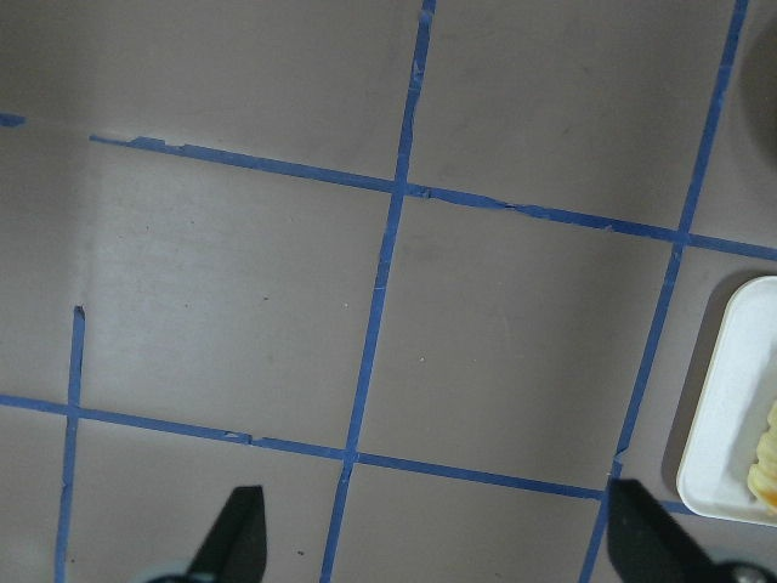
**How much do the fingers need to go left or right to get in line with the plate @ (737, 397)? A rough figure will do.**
Probably 11 inches right.

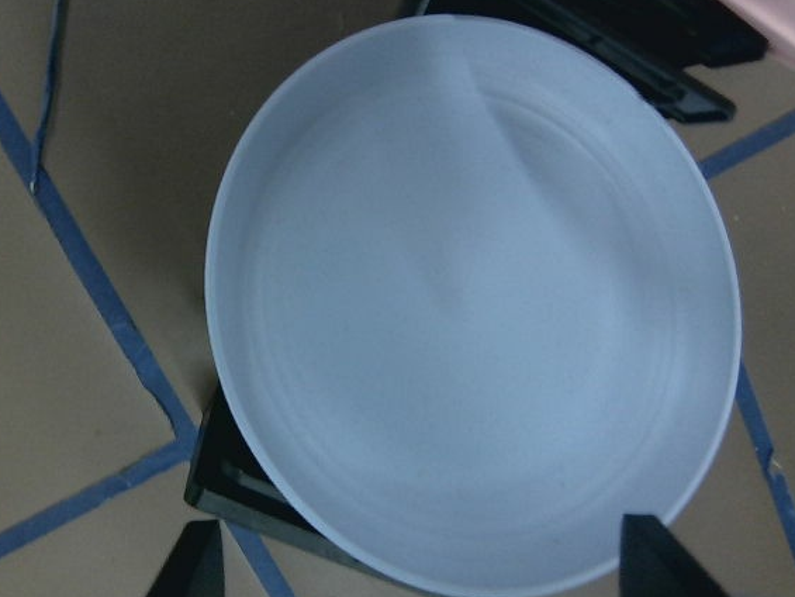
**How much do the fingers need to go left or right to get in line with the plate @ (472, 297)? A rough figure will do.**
Probably 1 inch right.

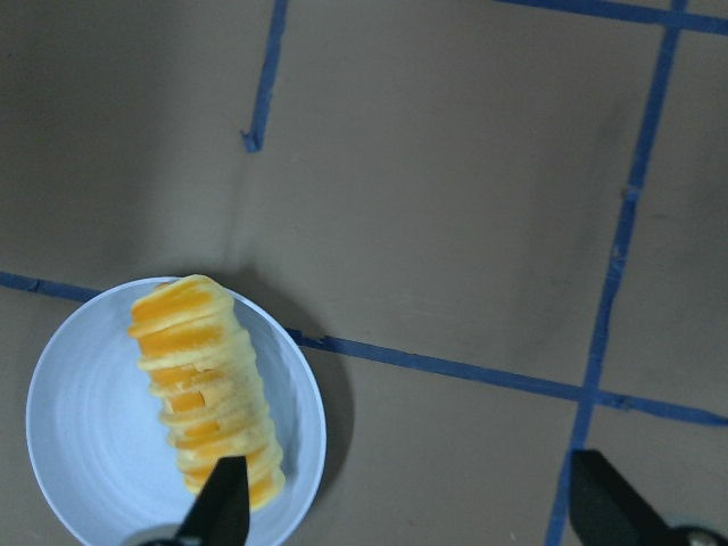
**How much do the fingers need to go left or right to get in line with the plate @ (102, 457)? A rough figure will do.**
Probably 8 inches left.

